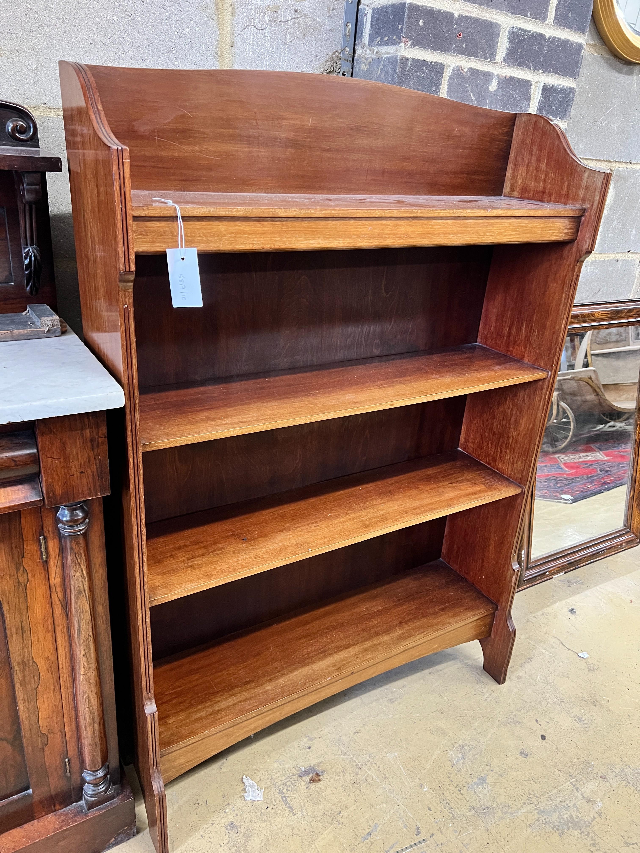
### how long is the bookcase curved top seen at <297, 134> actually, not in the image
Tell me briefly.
I'd put the bookcase curved top seen at <297, 134> at 76cm.

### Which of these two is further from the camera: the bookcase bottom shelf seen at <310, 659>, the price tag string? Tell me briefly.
That's the bookcase bottom shelf.

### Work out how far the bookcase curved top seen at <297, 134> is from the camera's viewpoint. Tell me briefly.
Approximately 157cm.

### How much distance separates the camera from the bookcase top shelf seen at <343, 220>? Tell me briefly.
Approximately 141cm.

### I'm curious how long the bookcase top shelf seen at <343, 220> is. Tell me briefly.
I'd guess 74cm.

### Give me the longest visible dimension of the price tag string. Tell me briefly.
Maybe 9cm.

